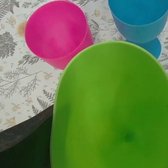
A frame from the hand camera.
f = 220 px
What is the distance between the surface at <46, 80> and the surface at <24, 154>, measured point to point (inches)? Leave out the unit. 14.5
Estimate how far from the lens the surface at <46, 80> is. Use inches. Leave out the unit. 17.9
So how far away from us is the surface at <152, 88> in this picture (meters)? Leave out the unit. 0.129
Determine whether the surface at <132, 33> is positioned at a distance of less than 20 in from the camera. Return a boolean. true
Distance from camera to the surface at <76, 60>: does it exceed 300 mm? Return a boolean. false
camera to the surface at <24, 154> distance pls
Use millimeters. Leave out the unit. 89
